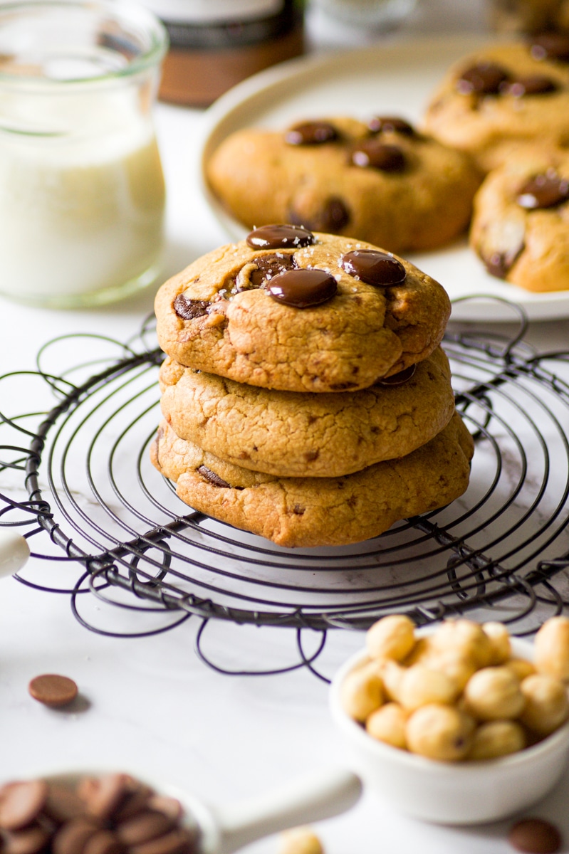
depth to the chocolate chip cookie at (317, 496): 35.3cm.
depth to the hazelnut at (440, 731): 28.0cm.
distance camera to the chocolate chip at (303, 287): 34.3cm.
range offset pixel (171, 675) behind pixel (518, 694): 4.6cm.
pixel (540, 724) depth from viewpoint: 28.9cm.
distance between the chocolate chip at (303, 287) and the hazelnut at (440, 731): 12.0cm.
pixel (426, 395) depth estimate: 36.0cm.
